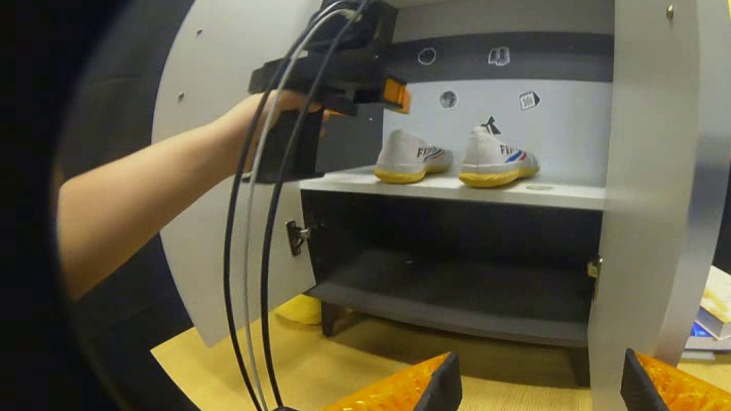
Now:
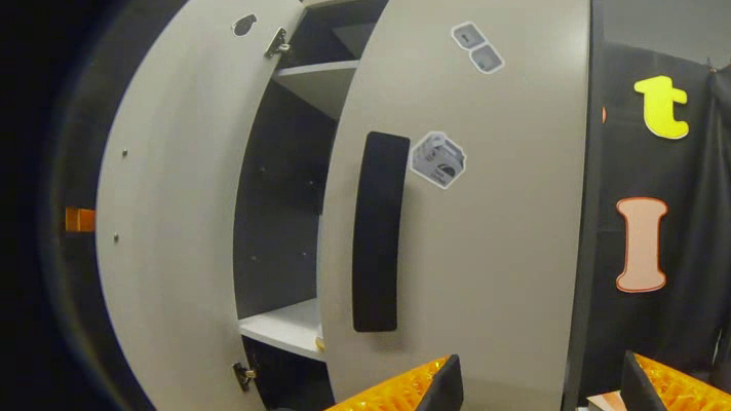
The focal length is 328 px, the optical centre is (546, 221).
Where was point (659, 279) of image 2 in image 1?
[730, 155]
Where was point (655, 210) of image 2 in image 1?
hidden
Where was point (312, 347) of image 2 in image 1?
[374, 180]
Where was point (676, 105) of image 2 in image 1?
out of view
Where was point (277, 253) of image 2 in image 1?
[345, 117]
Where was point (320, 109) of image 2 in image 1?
out of view
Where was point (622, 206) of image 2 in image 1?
hidden
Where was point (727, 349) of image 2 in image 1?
out of view
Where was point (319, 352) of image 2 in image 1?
[380, 182]
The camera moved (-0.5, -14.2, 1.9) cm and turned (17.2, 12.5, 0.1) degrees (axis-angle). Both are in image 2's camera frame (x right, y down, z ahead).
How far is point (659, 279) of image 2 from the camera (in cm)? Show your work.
Match in image 1: (730, 155)
Lens distortion: too large to triangulate
Depth by eye: about 89.8 cm
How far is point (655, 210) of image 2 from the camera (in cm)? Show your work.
Match in image 1: hidden, so can't triangulate
Depth by eye: about 92.1 cm
